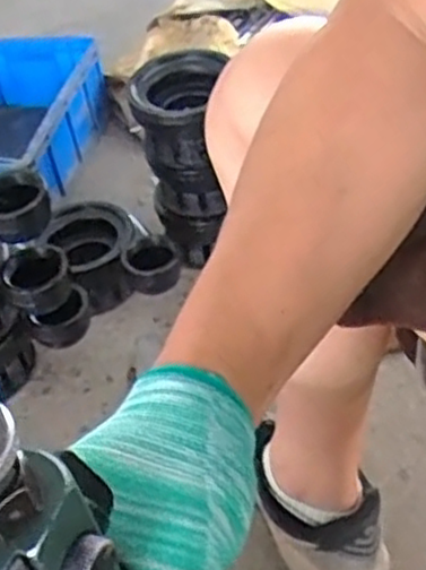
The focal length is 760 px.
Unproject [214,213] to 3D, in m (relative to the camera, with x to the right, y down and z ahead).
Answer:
(0.001, -0.095, 0.992)

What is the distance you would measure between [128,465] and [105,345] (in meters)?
0.721

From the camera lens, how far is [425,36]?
0.361 meters

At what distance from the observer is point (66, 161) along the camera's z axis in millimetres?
1227

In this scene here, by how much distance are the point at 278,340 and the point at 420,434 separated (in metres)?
0.569

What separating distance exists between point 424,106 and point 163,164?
2.070ft

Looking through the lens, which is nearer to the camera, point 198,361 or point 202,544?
point 202,544

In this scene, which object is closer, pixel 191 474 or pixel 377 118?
pixel 191 474

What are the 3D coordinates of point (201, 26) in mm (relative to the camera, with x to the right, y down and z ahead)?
(-20, -469, 1348)

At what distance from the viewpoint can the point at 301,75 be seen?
0.374 meters

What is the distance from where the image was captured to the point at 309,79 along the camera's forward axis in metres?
0.370

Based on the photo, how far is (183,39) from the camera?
54.04 inches

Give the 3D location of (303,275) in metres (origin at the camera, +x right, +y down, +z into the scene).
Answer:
(0.040, -0.005, 0.336)

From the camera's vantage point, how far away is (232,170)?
50.0 centimetres

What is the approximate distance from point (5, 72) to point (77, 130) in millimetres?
206

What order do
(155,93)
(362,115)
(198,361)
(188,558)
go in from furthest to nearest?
(155,93) → (362,115) → (198,361) → (188,558)

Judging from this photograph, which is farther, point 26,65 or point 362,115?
point 26,65

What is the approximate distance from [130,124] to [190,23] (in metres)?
0.256

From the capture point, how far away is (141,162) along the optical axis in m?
1.240

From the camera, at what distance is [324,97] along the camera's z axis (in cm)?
35.8

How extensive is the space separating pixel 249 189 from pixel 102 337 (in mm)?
664

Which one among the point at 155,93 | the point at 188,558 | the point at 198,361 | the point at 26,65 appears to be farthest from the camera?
the point at 26,65

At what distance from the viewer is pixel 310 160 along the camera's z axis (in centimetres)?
34.7
